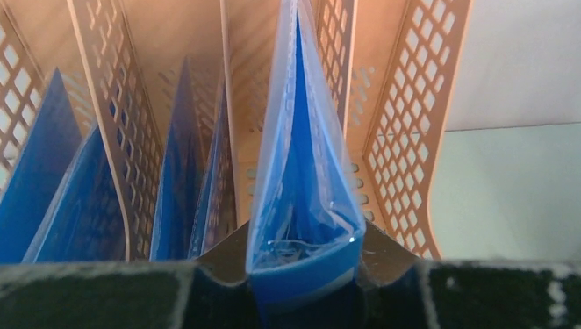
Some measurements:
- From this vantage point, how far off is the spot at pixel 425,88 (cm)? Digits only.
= 30.7
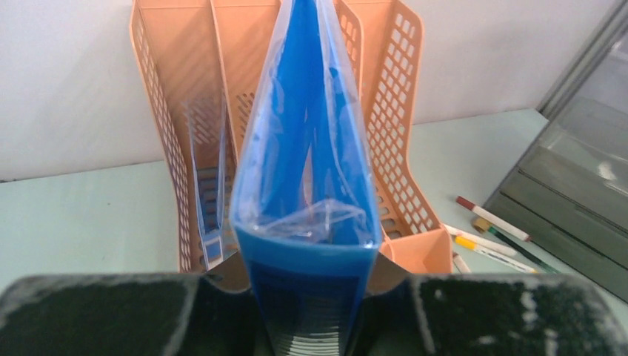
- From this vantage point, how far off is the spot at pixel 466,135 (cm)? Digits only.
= 68.5
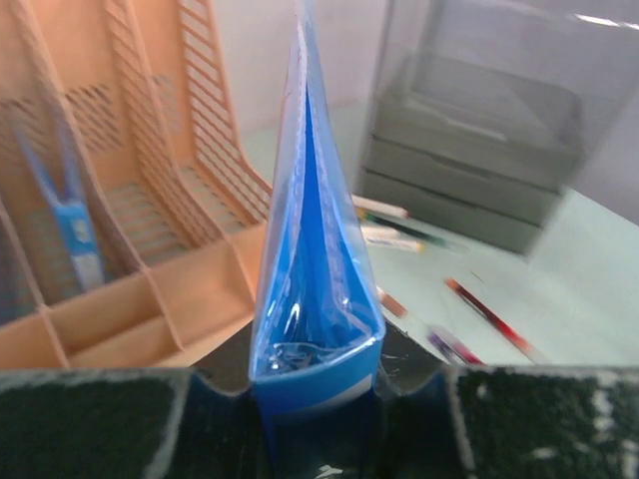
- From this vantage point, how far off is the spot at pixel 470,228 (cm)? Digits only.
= 57.4
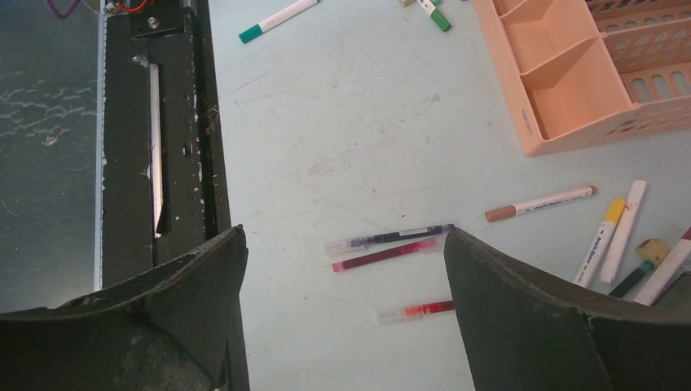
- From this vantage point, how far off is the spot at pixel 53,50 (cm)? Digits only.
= 47.4
